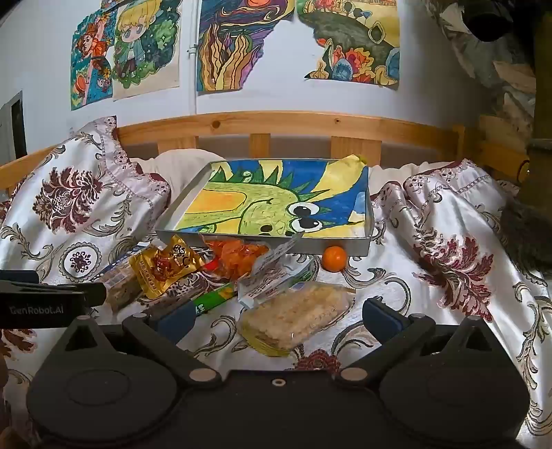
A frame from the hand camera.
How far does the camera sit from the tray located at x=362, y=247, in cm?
34.2 centimeters
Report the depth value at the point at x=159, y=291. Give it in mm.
308 millimeters
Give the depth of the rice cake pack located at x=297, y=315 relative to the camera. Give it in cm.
23.1 centimeters
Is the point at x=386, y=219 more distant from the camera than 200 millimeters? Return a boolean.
true
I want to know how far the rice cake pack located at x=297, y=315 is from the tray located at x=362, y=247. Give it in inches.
6.3 inches
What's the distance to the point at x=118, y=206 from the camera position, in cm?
43.2 centimeters
